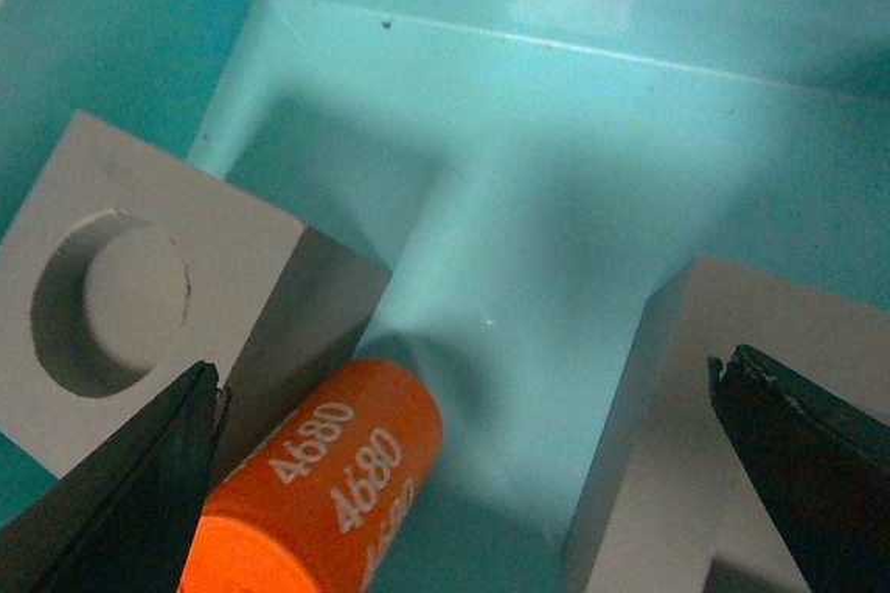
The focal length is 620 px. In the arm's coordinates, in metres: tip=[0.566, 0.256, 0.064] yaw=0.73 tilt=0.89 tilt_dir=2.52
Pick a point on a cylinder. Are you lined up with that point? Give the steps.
Cylinder: pixel (305, 519)
Spot straight below the gripper: (506, 408)
Error right in the picture ≈ -0.042 m
Error up in the picture ≈ -0.030 m
Picture right, in the arm's axes = (cos(yaw), sin(yaw)) = (cos(0.73), sin(0.73)) = (0.745, 0.667)
Picture up, in the arm's axes = (-sin(yaw), cos(yaw)) = (-0.667, 0.745)
Move = error right × picture right + error up × picture up = -0.042 × (0.745, 0.667) + (-0.030) × (-0.667, 0.745) = (-0.011, -0.050) m
Target = tip + move = (0.566, 0.256) + (-0.011, -0.050) = (0.555, 0.206) m
Length of the move = √((-0.011)² + (-0.050)²) = 0.051 m
Lined up (within 0.02 m)? 0.051 ≥ 0.02, so no
